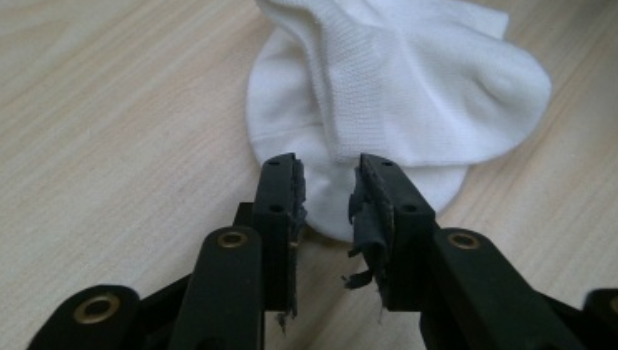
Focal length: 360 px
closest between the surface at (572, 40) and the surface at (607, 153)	The surface at (607, 153)
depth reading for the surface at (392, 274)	7.4 cm
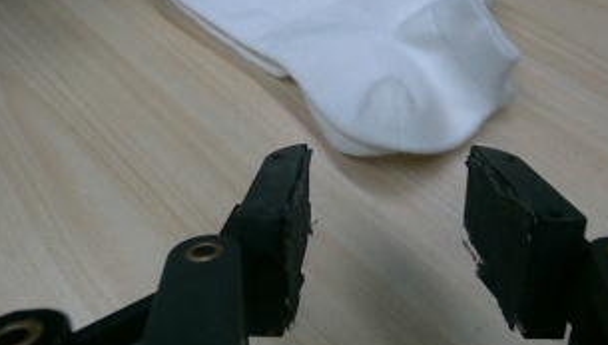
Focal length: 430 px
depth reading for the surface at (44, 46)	19.5 cm
